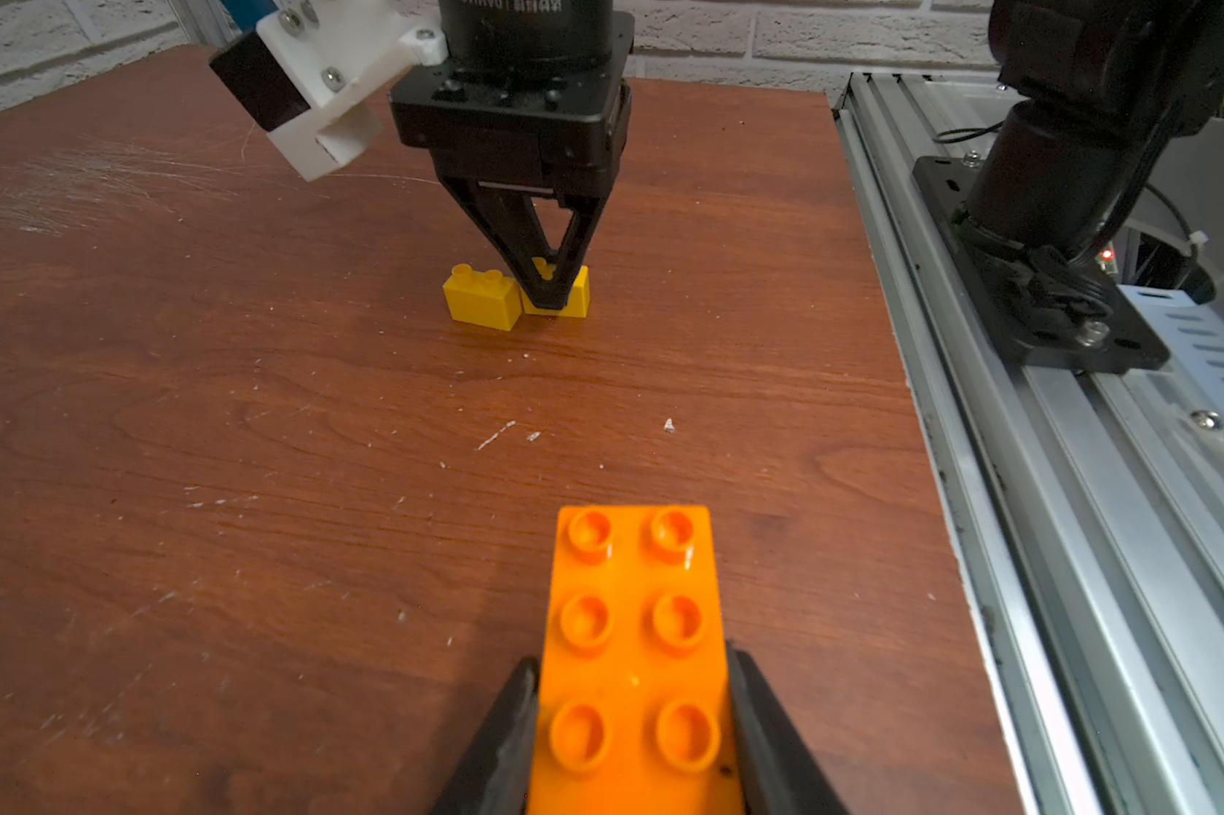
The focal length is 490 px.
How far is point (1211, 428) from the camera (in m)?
0.20
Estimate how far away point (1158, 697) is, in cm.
14.0
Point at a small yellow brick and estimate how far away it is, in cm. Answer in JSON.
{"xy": [480, 295], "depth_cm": 22.6}
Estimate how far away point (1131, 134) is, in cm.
21.9
